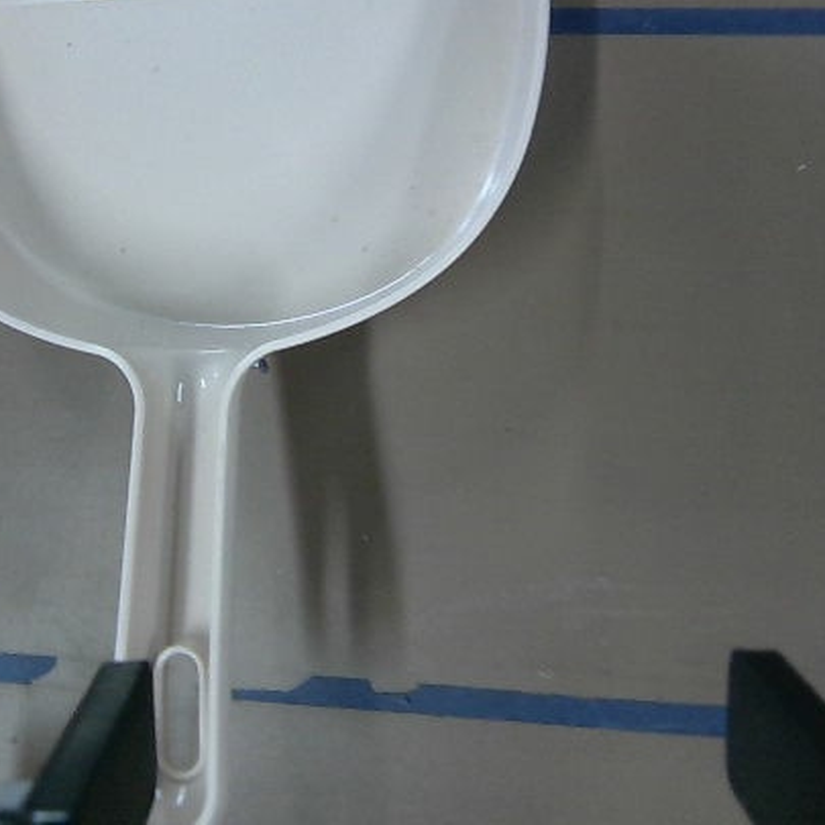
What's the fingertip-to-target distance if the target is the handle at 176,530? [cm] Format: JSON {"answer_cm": 11.6}
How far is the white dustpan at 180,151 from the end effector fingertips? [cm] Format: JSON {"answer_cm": 21.7}
